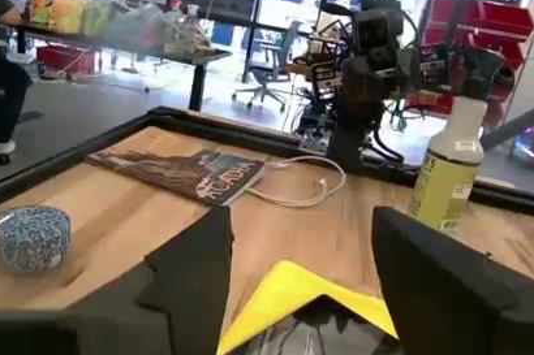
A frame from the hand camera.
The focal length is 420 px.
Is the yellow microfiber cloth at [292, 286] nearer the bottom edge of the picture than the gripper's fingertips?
yes
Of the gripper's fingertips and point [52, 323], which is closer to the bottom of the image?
point [52, 323]
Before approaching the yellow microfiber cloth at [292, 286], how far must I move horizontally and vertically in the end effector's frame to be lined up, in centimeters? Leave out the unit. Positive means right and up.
(1.2, -19.9)
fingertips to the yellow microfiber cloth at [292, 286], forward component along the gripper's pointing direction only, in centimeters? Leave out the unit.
24.0
